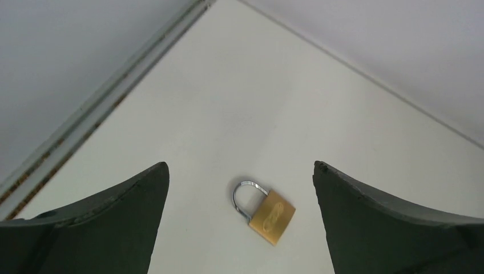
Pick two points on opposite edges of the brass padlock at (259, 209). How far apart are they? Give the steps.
Physical span ≈ 6.4 cm
Edges: (248, 224), (274, 191)
Span in the image = √((274 - 248)² + (224 - 191)²) = 42 px
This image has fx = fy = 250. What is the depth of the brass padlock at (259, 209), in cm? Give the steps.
Distance from the camera = focal length × physical span / span in the image = 250 × 6.4 / 42 = 38.1 cm
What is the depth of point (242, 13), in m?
0.548
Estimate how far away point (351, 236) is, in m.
0.097
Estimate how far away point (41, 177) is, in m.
0.324
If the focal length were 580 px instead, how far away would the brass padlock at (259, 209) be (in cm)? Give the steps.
Distance from the camera = focal length × physical span / span in the image = 580 × 6.4 / 42 = 88.4 cm
